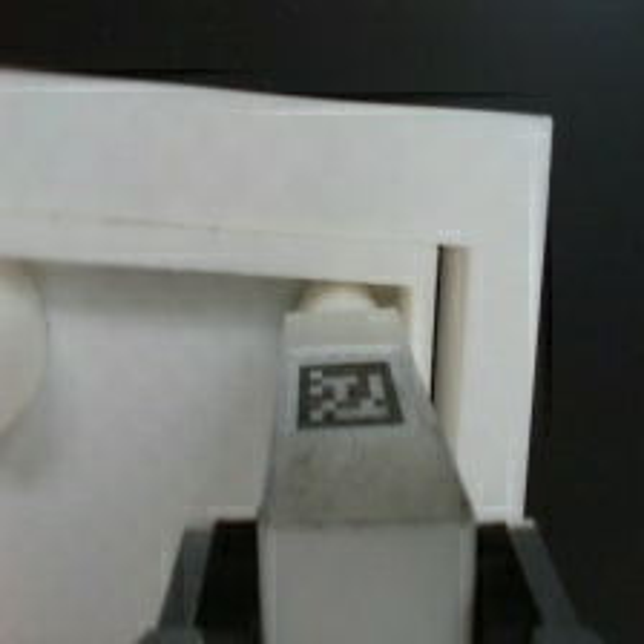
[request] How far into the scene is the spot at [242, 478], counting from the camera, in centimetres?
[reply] 16.2 centimetres
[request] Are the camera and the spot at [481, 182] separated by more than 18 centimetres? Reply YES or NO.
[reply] NO
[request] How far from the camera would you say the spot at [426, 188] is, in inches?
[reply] 4.8 inches
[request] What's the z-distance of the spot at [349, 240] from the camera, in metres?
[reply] 0.125 metres
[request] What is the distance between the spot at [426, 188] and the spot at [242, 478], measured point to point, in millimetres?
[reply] 87 millimetres
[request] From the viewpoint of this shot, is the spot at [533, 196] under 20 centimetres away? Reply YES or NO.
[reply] YES
